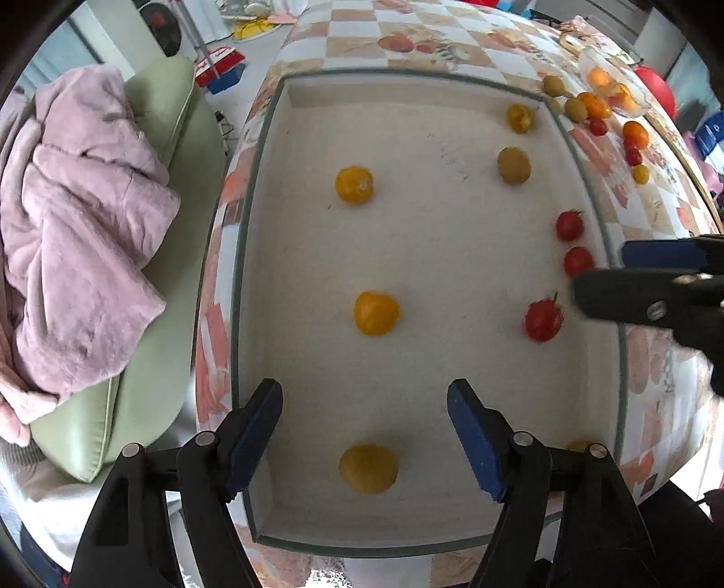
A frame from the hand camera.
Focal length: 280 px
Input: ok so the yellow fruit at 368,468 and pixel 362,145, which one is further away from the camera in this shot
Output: Pixel 362,145, I'd say.
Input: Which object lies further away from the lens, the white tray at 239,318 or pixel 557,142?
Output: Pixel 557,142 is further away.
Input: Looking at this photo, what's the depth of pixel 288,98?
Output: About 161 millimeters from the camera.
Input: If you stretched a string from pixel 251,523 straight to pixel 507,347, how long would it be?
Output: About 165 millimeters apart.
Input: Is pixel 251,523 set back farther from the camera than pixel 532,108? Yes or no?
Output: No
